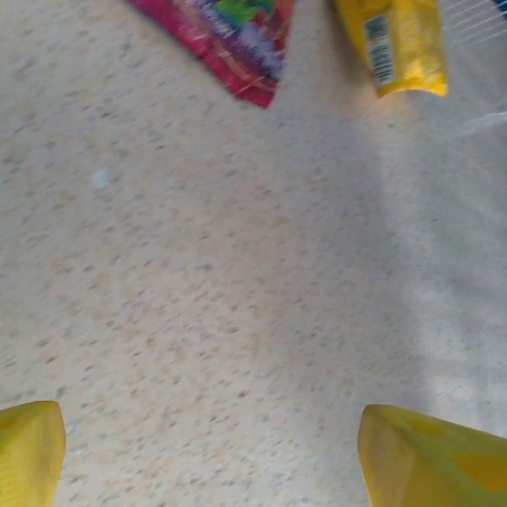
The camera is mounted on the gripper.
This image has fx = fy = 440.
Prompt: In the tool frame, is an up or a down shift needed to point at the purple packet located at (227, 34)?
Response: up

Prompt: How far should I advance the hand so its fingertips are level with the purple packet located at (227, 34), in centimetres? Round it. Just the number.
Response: 20

